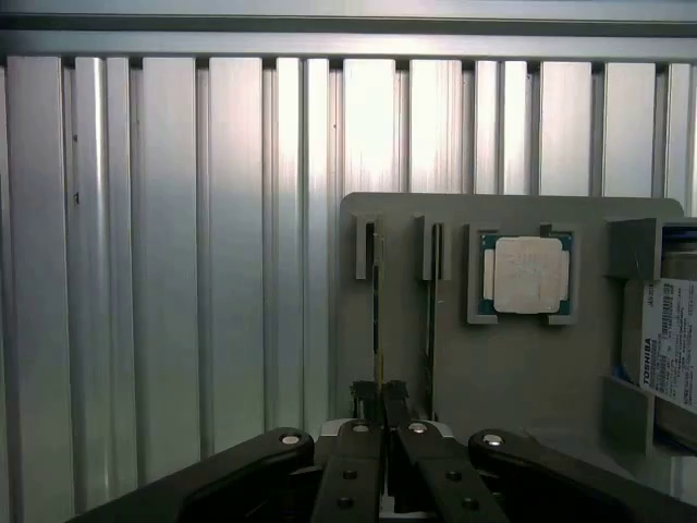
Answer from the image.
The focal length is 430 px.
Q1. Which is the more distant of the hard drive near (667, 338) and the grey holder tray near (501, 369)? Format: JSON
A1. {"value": "grey holder tray"}

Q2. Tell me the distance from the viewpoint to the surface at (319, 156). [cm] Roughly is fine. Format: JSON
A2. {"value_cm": 26}

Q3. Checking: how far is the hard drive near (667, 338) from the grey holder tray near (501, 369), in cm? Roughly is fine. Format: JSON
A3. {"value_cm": 8}

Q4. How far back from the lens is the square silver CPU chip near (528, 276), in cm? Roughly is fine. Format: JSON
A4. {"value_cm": 24}

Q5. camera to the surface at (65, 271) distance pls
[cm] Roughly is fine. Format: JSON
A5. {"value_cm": 26}

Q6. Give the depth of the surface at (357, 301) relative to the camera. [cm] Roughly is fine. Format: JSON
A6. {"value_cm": 25}

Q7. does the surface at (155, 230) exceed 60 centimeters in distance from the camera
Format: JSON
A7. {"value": false}

